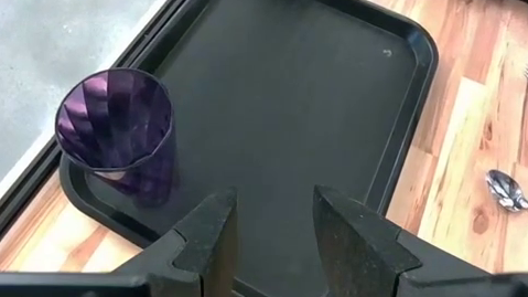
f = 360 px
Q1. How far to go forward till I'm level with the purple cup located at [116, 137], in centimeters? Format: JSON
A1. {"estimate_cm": 22.8}

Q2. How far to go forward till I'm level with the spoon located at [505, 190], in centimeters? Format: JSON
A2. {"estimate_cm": 28.6}

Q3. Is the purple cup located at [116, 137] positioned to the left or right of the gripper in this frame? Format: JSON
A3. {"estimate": "left"}

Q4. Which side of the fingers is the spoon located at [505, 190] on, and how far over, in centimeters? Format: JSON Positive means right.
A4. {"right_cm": 30.2}

